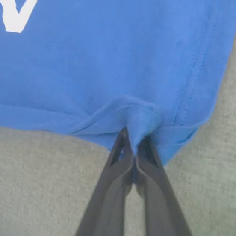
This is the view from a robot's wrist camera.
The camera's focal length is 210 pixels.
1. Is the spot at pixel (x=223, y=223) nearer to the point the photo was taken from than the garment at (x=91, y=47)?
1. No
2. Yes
2
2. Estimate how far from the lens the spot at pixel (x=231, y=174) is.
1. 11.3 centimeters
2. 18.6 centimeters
1
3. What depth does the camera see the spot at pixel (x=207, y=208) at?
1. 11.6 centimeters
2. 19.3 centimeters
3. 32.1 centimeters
1
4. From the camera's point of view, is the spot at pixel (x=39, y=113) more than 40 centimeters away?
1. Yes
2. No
2
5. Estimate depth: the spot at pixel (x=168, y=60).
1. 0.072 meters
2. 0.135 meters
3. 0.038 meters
2
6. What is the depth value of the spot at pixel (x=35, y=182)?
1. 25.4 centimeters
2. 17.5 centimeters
2
